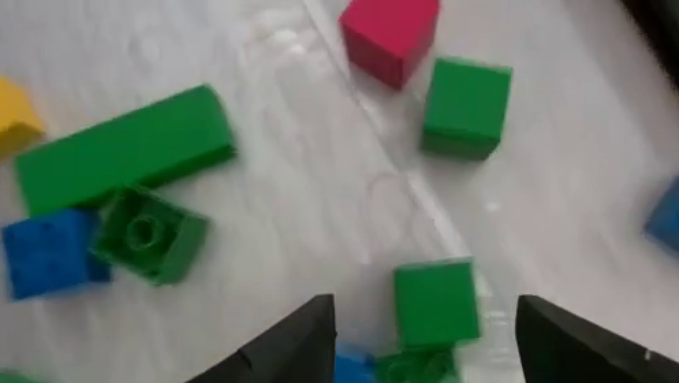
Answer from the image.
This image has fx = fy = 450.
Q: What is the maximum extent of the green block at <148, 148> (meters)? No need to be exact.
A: ~0.09 meters
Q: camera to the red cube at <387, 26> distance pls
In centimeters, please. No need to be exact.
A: ~17 centimeters
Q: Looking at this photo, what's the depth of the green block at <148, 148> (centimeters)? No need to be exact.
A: ~18 centimeters
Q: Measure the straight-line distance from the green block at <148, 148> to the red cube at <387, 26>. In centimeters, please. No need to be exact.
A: ~11 centimeters
